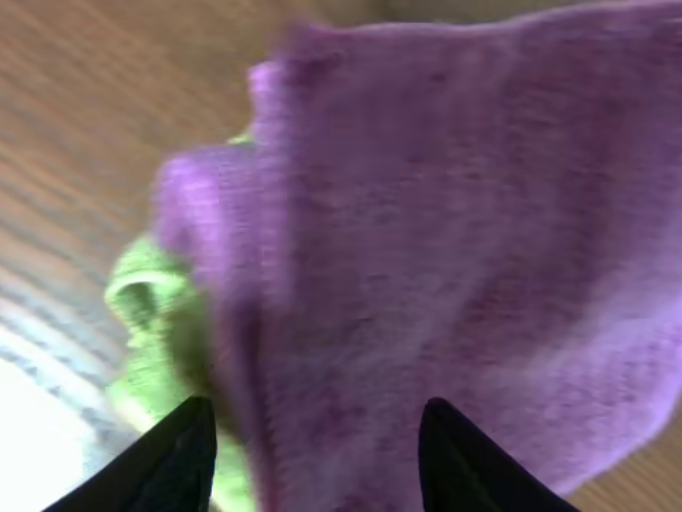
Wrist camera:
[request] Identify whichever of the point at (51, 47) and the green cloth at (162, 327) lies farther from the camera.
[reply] The point at (51, 47)
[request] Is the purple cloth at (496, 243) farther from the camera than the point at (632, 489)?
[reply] No
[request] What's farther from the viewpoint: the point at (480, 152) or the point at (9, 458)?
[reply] The point at (9, 458)
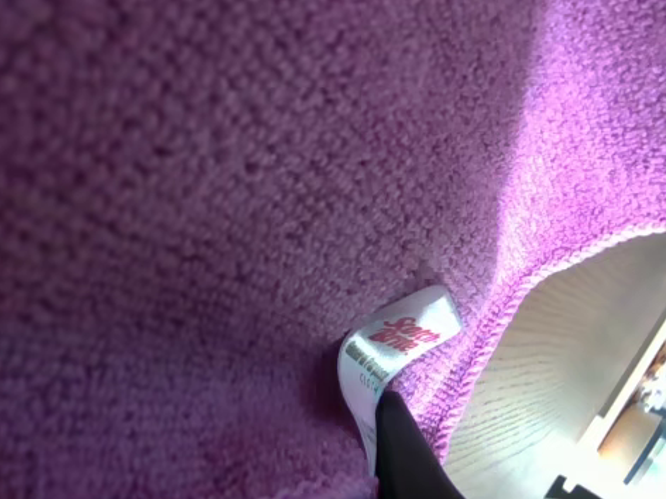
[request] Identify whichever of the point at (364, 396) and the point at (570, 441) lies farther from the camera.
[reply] The point at (570, 441)
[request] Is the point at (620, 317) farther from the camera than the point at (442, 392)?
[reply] Yes
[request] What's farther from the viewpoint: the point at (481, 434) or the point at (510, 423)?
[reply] The point at (510, 423)
